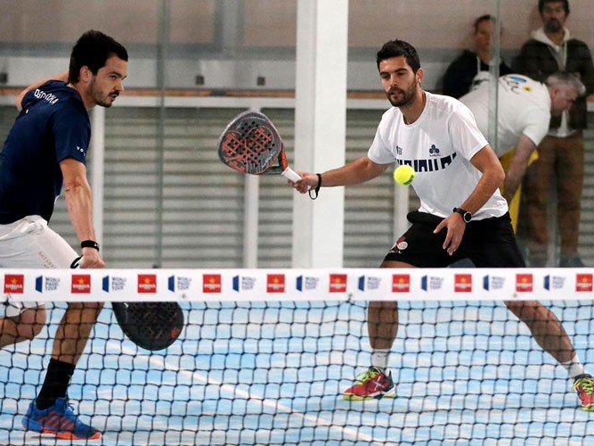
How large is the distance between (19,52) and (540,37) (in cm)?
417

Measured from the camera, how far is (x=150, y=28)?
61.7 ft

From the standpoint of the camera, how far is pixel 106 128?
18.9m

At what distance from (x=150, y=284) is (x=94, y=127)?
10655mm

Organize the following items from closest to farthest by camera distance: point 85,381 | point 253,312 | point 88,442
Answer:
point 88,442 < point 85,381 < point 253,312

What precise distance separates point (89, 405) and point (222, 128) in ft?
29.6

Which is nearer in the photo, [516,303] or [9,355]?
[516,303]

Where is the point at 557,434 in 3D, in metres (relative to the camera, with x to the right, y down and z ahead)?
(1.05, 0.85, 9.63)

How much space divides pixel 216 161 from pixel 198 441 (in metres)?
10.3

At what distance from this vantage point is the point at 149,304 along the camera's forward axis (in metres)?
8.99

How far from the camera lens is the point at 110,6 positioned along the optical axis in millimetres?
18683

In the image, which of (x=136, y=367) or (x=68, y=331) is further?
(x=136, y=367)

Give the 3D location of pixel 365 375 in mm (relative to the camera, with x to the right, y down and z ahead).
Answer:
(314, 700, 10982)

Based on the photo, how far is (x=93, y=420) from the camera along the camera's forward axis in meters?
9.91

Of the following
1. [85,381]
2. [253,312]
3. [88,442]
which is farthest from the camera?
[253,312]

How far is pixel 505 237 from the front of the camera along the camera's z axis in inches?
425

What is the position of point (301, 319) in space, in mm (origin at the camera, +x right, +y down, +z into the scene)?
(30, 643, 15946)

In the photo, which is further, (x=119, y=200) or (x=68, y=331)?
(x=119, y=200)

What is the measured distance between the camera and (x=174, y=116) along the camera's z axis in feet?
62.4

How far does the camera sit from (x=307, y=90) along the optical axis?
1812 cm

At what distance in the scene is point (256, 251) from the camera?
19753 mm

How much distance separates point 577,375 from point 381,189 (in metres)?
9.18

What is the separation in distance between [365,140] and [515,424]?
374 inches
